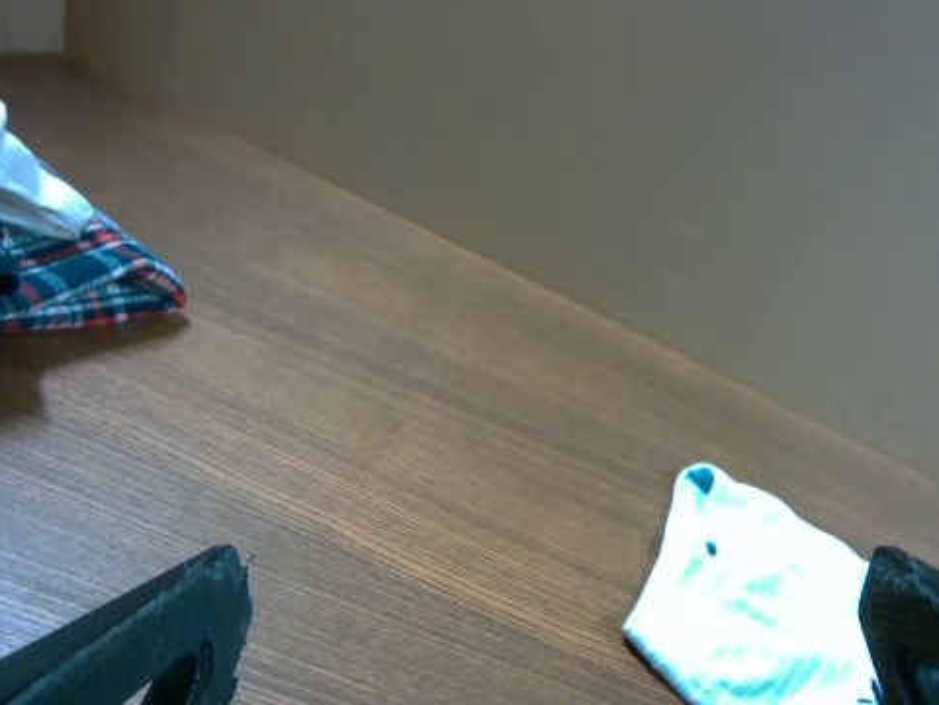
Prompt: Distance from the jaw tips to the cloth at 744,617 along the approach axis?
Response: ~18.0 cm.

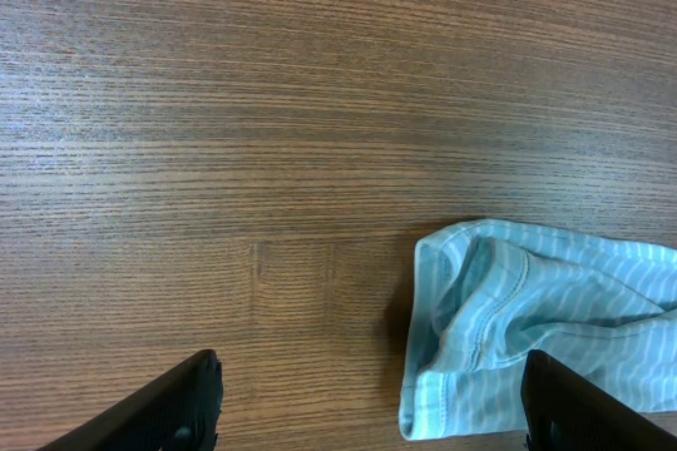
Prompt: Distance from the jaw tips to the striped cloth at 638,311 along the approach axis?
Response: ~12.8 cm.

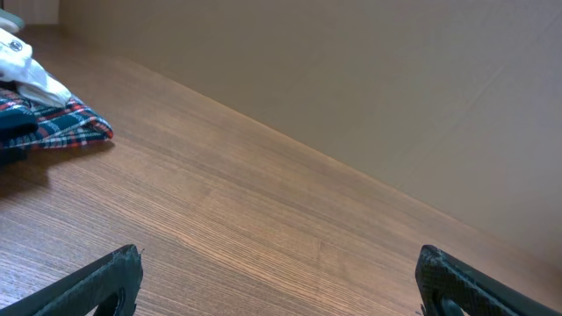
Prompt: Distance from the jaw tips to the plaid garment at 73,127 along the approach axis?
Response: ~22.9 cm.

